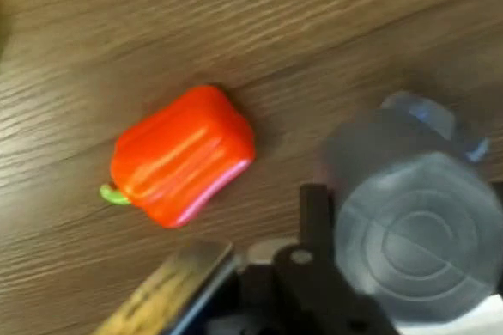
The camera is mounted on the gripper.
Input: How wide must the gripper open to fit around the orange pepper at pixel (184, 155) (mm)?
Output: 61 mm
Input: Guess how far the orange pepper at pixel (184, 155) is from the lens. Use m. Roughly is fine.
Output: 0.26 m
